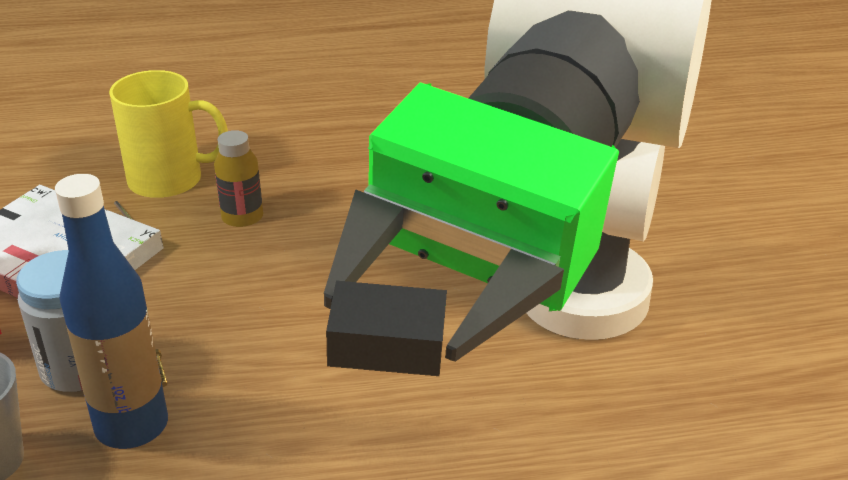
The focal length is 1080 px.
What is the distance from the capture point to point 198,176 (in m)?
1.177

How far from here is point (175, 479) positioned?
837 millimetres

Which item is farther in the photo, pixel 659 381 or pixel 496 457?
pixel 659 381

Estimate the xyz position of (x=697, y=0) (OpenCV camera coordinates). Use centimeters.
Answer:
(13.0, -11.4, 51.6)

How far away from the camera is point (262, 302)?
1011 mm

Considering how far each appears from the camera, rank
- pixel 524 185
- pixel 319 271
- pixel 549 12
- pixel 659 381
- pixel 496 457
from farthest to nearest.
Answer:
pixel 319 271 > pixel 659 381 > pixel 496 457 > pixel 549 12 > pixel 524 185

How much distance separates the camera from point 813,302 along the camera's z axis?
1.009 meters

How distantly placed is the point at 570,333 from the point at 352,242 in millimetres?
549

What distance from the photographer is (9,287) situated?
101.3 cm

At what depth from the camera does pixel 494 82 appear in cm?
48.8

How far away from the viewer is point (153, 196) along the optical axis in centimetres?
115.3

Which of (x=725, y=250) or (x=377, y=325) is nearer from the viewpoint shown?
(x=377, y=325)

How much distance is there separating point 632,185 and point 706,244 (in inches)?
9.36

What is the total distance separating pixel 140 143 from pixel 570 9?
69.1 centimetres

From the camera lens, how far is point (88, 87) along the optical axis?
1354mm

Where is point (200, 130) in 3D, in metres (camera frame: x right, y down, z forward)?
(-0.262, -0.128, 1.267)

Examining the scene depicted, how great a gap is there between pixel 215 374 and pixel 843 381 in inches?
21.16

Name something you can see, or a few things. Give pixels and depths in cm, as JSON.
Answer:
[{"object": "mug", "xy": [159, 132], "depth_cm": 110.9}, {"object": "block", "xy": [386, 328], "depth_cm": 40.2}]
